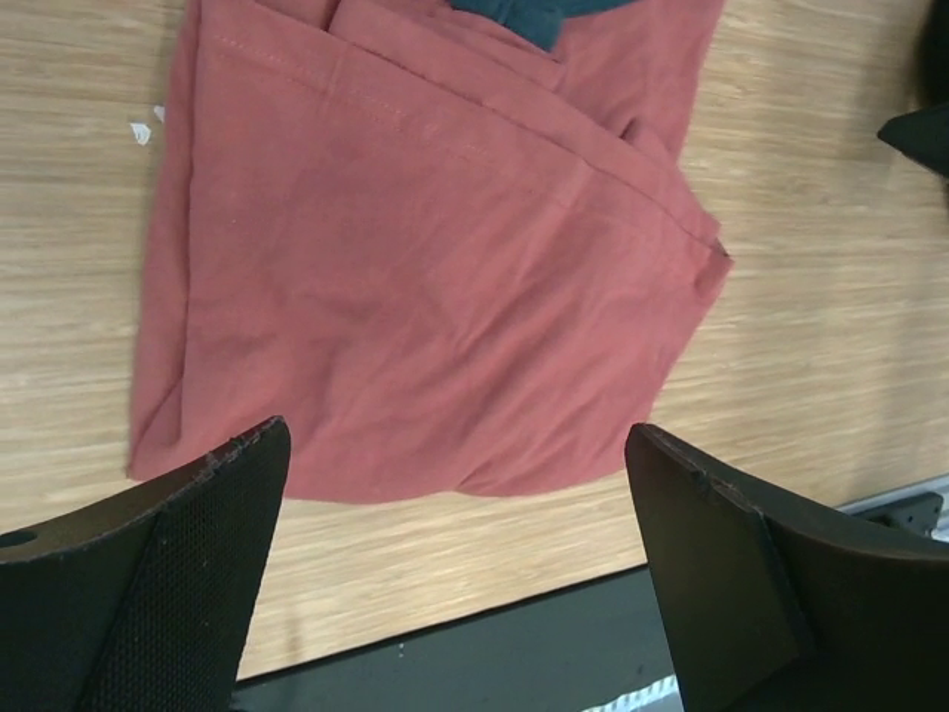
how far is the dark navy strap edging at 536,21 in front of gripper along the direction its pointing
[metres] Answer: 0.190 metres.
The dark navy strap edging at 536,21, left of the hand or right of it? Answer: Right.
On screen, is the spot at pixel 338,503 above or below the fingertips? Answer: Below.
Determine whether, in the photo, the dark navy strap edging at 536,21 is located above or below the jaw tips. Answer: Above.
